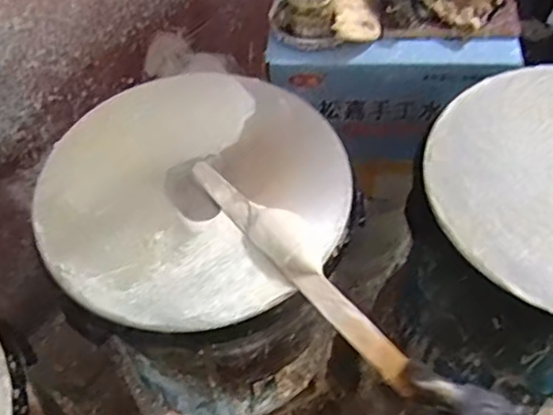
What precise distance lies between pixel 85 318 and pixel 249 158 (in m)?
0.27

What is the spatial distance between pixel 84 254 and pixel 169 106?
23.6 cm

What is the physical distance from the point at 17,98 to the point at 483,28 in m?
0.81

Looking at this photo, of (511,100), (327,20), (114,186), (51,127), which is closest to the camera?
(114,186)

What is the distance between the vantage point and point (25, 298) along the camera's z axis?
134.3cm

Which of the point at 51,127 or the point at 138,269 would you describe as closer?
the point at 138,269

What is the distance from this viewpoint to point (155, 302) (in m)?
0.69

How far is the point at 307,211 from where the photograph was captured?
2.445 ft

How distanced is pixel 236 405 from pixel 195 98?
0.47m

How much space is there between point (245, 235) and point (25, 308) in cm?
83.2

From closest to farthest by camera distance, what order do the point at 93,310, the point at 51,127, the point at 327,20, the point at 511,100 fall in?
the point at 93,310, the point at 511,100, the point at 327,20, the point at 51,127

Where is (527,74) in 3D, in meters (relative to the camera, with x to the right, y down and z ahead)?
(0.350, -0.186, 0.890)

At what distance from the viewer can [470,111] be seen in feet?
2.78

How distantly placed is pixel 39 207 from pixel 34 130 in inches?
19.34

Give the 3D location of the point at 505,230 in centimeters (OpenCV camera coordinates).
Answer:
(26.6, 2.7, 73.7)

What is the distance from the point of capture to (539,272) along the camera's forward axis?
27.73 inches

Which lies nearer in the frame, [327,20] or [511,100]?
[511,100]

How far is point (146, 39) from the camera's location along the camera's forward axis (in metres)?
1.33

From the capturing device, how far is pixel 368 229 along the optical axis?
152.0cm

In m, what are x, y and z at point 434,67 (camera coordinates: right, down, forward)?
(0.247, -0.219, 0.995)

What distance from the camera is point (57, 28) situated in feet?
3.67

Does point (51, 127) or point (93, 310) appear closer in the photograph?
point (93, 310)

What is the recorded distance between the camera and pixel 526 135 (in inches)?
32.29
